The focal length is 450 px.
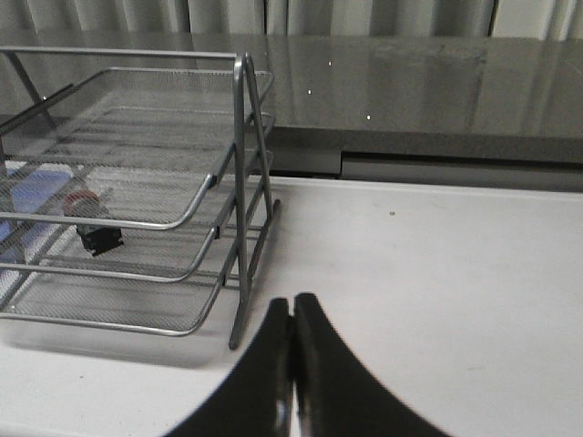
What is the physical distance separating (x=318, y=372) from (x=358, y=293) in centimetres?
47.0

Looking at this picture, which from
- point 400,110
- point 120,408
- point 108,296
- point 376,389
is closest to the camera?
point 376,389

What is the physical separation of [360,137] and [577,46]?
75.3 centimetres

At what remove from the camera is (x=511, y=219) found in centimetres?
65.3

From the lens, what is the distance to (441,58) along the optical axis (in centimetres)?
101.7

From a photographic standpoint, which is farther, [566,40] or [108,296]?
[566,40]

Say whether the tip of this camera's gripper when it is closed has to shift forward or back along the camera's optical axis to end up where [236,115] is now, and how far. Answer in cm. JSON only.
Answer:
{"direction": "forward", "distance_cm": 32.7}

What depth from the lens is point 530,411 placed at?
40.7 centimetres

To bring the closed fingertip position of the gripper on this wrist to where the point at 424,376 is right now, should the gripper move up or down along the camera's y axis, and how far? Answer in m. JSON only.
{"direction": "down", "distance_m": 0.132}

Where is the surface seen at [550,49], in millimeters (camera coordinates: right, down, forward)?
(619, -374, 1068)

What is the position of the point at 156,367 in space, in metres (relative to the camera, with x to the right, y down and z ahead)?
(-0.132, 0.159, 0.451)

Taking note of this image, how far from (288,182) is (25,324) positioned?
41.9 centimetres

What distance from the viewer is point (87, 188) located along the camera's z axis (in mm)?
443

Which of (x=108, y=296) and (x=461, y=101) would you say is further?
(x=461, y=101)

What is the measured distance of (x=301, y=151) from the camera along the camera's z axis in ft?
2.42

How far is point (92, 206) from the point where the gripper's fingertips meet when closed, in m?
0.35

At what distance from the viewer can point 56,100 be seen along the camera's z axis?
574mm

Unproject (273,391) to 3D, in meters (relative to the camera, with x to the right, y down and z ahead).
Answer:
(-0.002, 0.029, 0.071)

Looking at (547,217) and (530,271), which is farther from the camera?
(547,217)

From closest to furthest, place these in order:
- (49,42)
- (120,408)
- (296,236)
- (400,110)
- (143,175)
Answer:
(120,408) < (143,175) < (296,236) < (400,110) < (49,42)

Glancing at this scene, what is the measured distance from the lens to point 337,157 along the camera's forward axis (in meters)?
0.73

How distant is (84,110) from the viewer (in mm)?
613

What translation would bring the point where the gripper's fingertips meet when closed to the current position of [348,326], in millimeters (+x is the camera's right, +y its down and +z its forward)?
(63, 98, 376)

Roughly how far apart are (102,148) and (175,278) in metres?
0.21

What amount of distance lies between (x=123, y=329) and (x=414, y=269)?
348 mm

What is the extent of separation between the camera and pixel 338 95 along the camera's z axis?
829 millimetres

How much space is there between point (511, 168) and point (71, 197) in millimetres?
622
